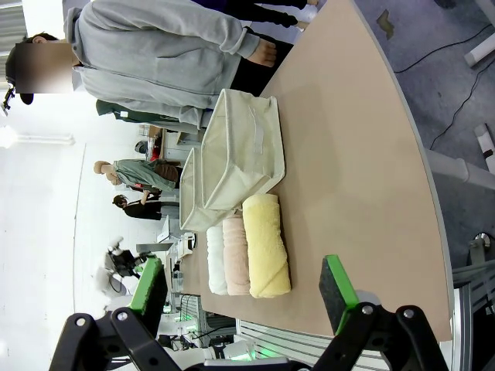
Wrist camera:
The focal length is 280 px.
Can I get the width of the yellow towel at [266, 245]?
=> Roughly 7.5 centimeters.
